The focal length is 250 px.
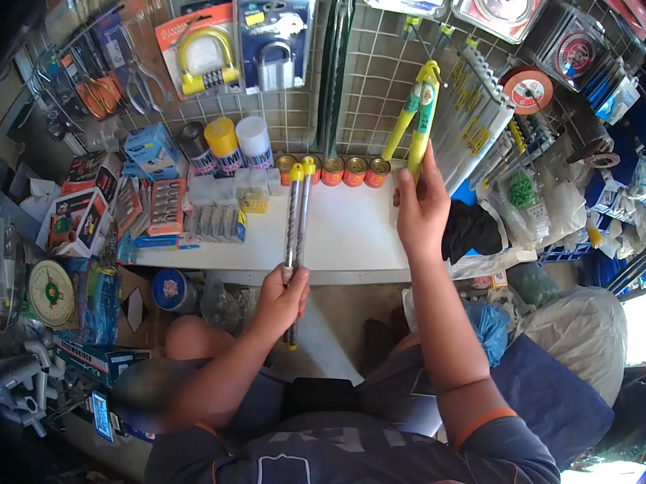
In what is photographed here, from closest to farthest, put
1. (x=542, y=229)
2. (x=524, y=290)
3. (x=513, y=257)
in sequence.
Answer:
(x=542, y=229), (x=513, y=257), (x=524, y=290)

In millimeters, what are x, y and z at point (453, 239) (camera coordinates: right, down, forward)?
(291, -5, 503)

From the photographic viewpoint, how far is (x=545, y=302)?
67.8cm

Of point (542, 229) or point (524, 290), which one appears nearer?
point (542, 229)

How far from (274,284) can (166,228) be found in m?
0.341

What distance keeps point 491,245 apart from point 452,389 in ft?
1.253

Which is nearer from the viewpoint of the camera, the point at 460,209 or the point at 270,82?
the point at 270,82

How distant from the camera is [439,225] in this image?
304mm

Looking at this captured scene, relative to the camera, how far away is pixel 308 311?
0.883 metres

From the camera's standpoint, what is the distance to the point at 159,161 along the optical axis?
47.5 cm

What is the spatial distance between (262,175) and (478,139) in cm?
42.1

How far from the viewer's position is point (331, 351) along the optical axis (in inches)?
32.58

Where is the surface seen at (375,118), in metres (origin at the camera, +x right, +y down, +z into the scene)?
(0.114, -0.281, 0.505)

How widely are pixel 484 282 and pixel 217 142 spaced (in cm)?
88.7

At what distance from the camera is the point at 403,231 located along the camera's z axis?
32.3 cm

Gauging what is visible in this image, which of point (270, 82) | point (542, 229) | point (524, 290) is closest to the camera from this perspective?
point (270, 82)

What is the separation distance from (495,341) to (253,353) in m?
0.651

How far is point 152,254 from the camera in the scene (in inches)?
20.96

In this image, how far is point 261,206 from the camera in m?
0.592

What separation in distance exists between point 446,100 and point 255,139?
1.245 ft

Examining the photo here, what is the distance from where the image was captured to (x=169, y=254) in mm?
546

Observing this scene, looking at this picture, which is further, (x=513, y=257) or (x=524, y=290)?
(x=524, y=290)

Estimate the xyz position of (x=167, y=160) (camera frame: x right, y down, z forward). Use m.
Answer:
(-0.370, -0.188, 0.479)
